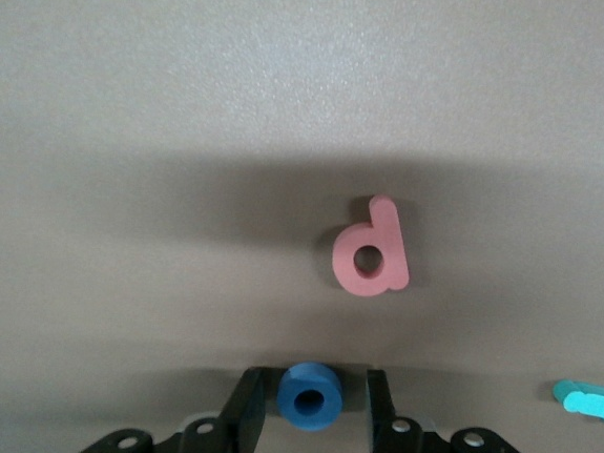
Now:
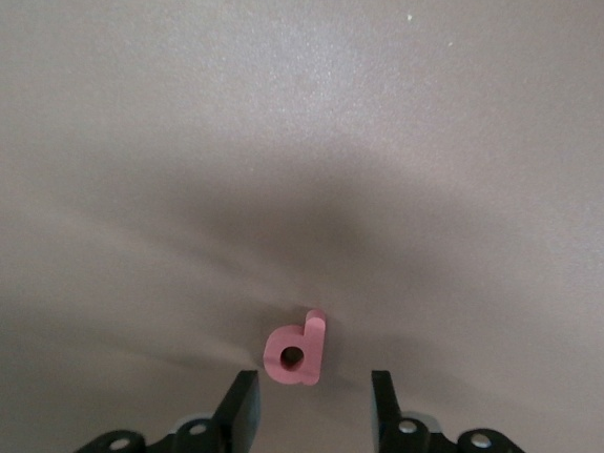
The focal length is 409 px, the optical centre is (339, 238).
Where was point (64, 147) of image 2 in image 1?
[28, 91]
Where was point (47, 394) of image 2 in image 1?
[117, 385]
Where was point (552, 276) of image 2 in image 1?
out of view
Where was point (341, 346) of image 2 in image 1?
[424, 231]
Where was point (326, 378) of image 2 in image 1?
[417, 278]
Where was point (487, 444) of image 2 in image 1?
on the gripper
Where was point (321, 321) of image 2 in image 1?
[389, 202]
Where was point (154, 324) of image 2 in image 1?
[199, 270]
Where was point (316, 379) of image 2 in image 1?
[406, 279]
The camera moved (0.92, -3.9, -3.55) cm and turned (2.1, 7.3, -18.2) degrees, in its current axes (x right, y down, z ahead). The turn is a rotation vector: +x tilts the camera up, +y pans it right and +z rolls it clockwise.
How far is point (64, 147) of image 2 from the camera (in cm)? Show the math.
Same point in image 1: (28, 91)
Lens distortion: small
With the camera's turn undone = (28, 91) rotated by (-2.1, -7.3, 18.2) degrees = (12, -12)
Parallax in y = -12 − 147 = -159 px
Pixels from centre = -12 − 238 = -250 px
Depth = (focal length × move down − pixels from centre × move ahead) / parallax = (409 × (-3.9) − (-250) × (-3.55)) / (-159) = (-1595.1 − 887.5) / (-159) = -2482.6 / (-159) = 15.6 cm
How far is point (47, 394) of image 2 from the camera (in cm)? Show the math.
Same point in image 1: (117, 385)
Lens distortion: small
With the camera's turn undone = (117, 385) rotated by (-2.1, -7.3, 18.2) degrees = (-1, 322)
Parallax in y = 322 − 394 = -72 px
Pixels from centre = 322 − 238 = 84 px
Depth = (focal length × move down − pixels from centre × move ahead) / parallax = (409 × (-3.9) − 84 × (-3.55)) / (-72) = (-1595.1 − (-298.2)) / (-72) = -1296.9 / (-72) = 18.0 cm
